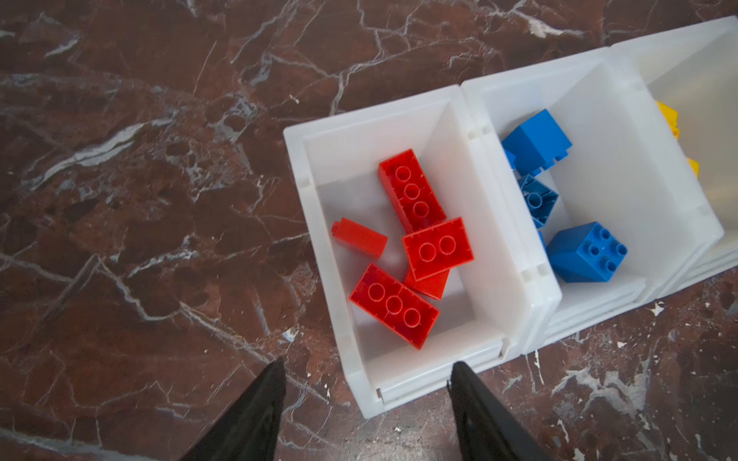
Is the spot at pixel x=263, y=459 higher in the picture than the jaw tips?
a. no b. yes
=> a
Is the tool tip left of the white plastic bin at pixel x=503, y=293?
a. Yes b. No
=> a
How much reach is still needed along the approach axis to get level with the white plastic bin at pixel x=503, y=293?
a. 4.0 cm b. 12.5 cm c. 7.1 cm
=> c
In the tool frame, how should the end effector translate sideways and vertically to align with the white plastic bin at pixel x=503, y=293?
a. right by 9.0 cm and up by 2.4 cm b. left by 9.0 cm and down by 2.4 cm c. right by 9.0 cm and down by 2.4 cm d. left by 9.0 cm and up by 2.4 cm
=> c
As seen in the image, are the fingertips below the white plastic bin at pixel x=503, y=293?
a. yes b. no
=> a
